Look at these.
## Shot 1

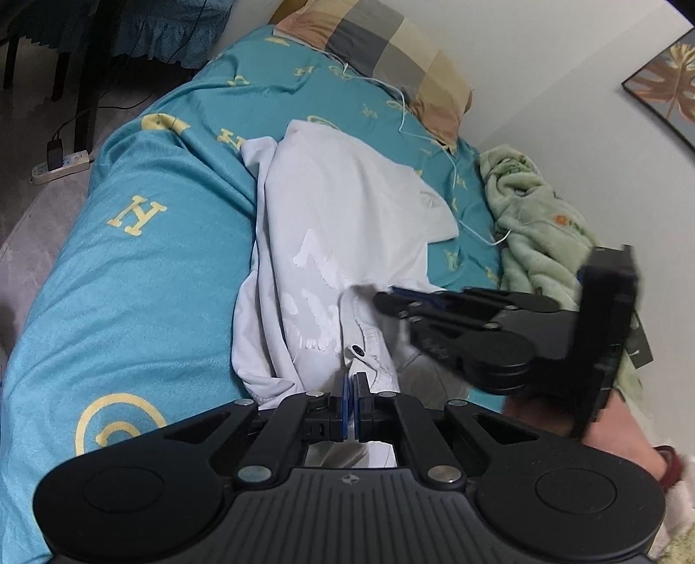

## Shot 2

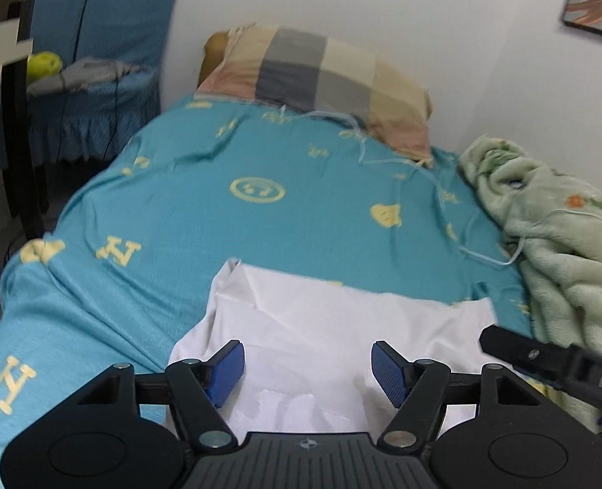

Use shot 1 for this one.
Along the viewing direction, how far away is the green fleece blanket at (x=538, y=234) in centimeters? 61.8
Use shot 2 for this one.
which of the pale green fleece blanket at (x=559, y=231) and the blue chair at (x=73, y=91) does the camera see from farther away blue chair
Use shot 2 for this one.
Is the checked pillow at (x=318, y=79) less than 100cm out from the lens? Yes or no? yes
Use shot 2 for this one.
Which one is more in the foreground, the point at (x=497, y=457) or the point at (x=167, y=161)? point at (x=497, y=457)
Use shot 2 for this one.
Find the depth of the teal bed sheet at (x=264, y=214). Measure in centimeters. 38.1
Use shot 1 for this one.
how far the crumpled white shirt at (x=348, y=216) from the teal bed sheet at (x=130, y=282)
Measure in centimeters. 21.8
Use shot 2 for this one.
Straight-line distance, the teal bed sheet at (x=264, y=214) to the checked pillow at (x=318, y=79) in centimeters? 63.3
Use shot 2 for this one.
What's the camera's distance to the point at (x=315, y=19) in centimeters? 92.0
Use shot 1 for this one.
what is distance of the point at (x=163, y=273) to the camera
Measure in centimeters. 23.0
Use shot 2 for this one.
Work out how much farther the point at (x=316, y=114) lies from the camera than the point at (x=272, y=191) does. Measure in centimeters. 35.8
